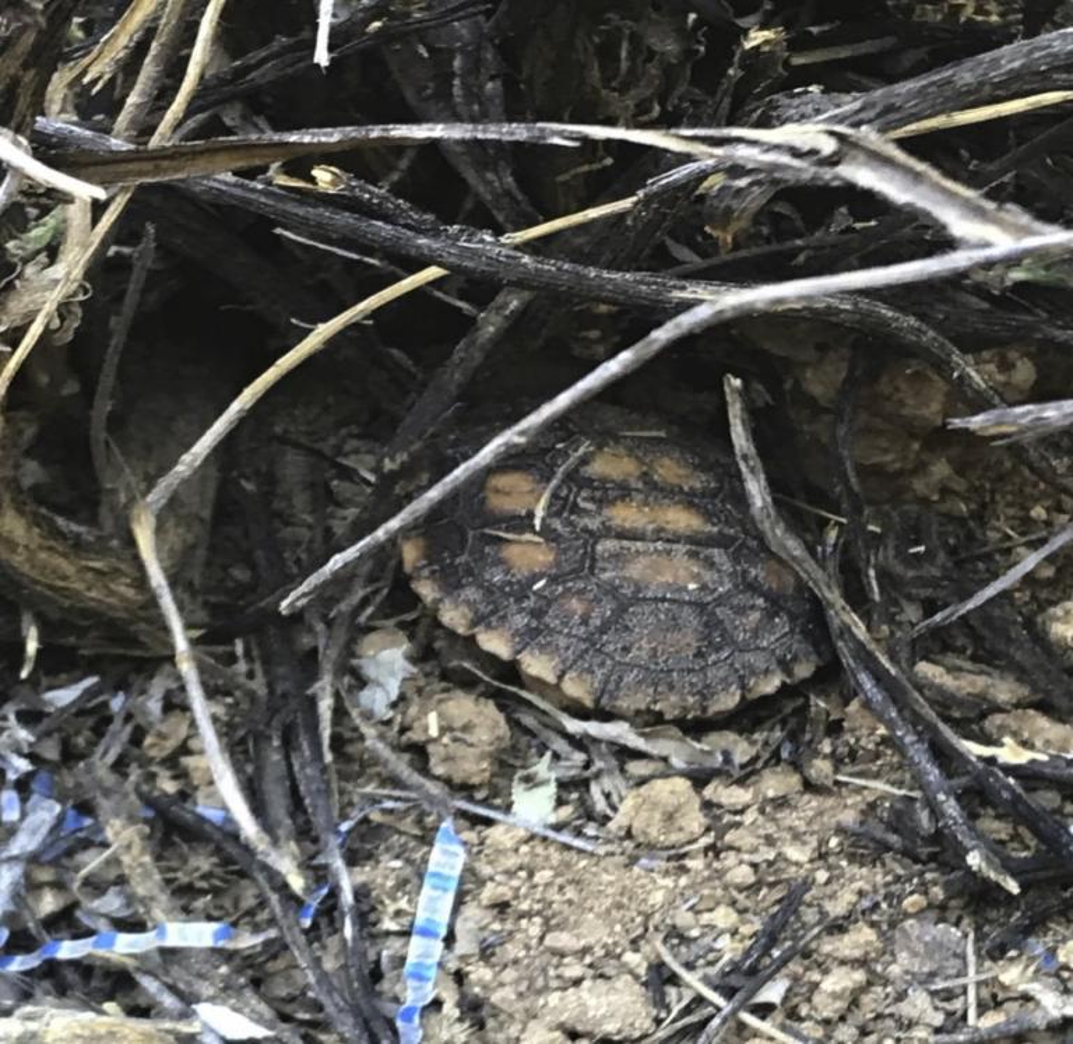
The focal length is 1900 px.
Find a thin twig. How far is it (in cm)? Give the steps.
Location: (319, 344)
Edges: (147, 499), (625, 201)
Span in the image = sqrt((625 - 147)^2 + (499 - 201)^2) = 563 px
Real span: about 6.4 cm
Distance = focal length * real span / span in the image = 1900 * 6.4 / 563 = 21.6 cm
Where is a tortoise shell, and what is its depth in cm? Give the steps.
Location: (621, 569)
Edges: (436, 515), (822, 640)
Span in the image = sqrt((822 - 436)^2 + (640 - 515)^2) = 406 px
Real span: about 5.8 cm
Distance = focal length * real span / span in the image = 1900 * 5.8 / 406 = 27.1 cm
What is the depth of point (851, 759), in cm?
25.1
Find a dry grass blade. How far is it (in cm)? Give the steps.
Location: (204, 712)
Edges: (134, 508), (296, 893)
Span in the image = sqrt((296 - 134)^2 + (893 - 508)^2) = 418 px
Real span: about 4.4 cm
Distance = focal length * real span / span in the image = 1900 * 4.4 / 418 = 20.0 cm
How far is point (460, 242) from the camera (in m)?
0.22
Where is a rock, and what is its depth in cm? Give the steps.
Location: (975, 684)
Edges: (913, 668), (1038, 698)
Span in the image = sqrt((1038 - 913)^2 + (698 - 668)^2) = 129 px
Real span: about 1.7 cm
Distance = focal length * real span / span in the image = 1900 * 1.7 / 129 = 25.0 cm
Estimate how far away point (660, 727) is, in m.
0.26
